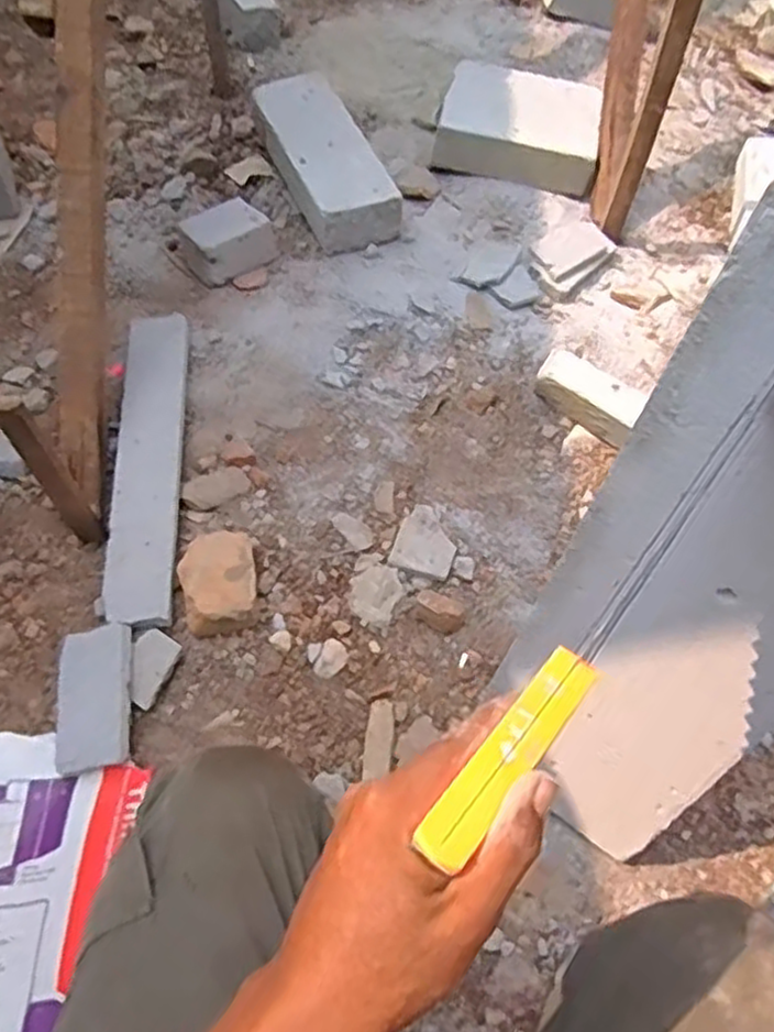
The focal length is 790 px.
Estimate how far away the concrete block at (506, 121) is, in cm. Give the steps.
Opposite edges: (439, 113), (597, 146)
True size ~ 26.9 cm
Size in pixels = sqrt((597 - 439)**2 + (146 - 113)**2) = 161 px
Depth = focal length * true size / size in pixels = 790 * 26.9 / 161 = 132.0 cm
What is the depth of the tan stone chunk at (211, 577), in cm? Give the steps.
Opposite edges: (216, 531), (216, 634)
True size ~ 11.6 cm
Size in pixels = 634 - 531 = 103 px
Depth = focal length * true size / size in pixels = 790 * 11.6 / 103 = 89.0 cm
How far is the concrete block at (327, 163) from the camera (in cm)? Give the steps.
Opposite edges: (277, 79), (376, 243)
True size ~ 30.3 cm
Size in pixels = sqrt((376 - 277)**2 + (243 - 79)**2) = 192 px
Depth = focal length * true size / size in pixels = 790 * 30.3 / 192 = 124.7 cm
